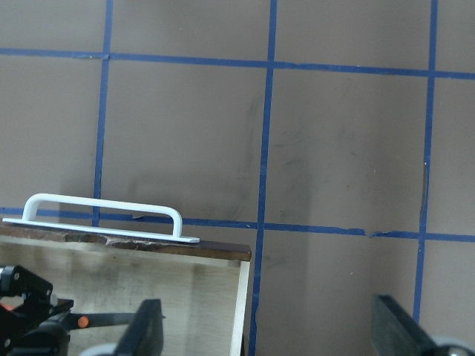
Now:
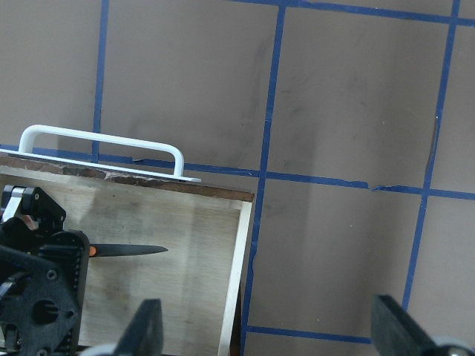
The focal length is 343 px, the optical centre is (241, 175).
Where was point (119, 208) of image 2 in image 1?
[120, 270]
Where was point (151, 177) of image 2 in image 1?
[150, 241]
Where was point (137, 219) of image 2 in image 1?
[138, 279]
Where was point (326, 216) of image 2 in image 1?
[326, 265]
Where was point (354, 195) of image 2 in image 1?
[352, 242]
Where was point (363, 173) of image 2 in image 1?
[359, 220]
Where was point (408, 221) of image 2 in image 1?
[408, 266]
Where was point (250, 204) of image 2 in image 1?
[248, 262]
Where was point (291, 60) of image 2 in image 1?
[281, 116]
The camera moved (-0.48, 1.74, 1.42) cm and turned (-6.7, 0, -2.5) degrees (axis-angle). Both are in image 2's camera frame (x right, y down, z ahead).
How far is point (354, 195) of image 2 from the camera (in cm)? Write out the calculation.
Same point in image 1: (352, 242)
Lens distortion: small
Corrected for the turn = (352, 242) rotated by (6.7, 0, 2.5) degrees = (348, 206)
Shift in y = 206 − 195 = 11 px
Pixels from centre = 206 − 175 = 31 px
Depth = (focal length × move down − pixels from centre × move ahead) ÷ shift = (343 × 1.74 − 31 × 1.42) ÷ 11 = (596.82 − 44.02) ÷ 11 = 552.8 ÷ 11 = 50.3 cm
